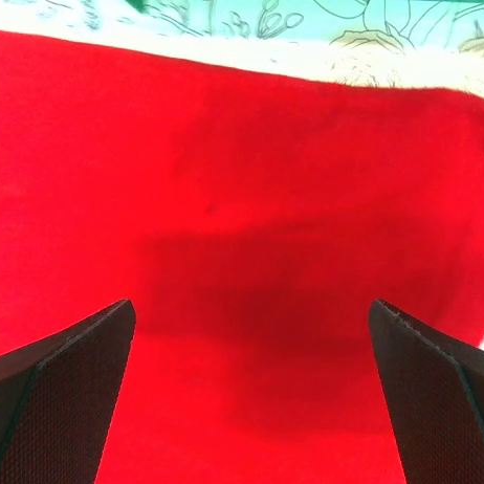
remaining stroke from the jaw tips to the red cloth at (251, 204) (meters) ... 0.035
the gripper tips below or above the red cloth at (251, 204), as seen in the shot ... below
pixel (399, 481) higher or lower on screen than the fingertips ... lower
